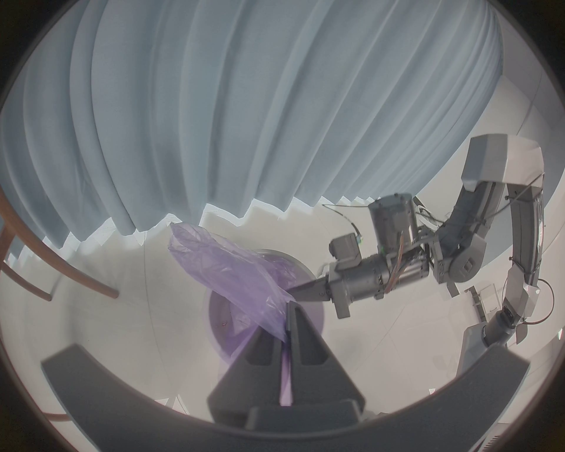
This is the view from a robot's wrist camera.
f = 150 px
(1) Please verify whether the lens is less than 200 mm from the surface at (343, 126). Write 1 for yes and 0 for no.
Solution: 0
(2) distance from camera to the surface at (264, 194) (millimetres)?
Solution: 667
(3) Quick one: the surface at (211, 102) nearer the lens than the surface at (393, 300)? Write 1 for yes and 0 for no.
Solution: 1
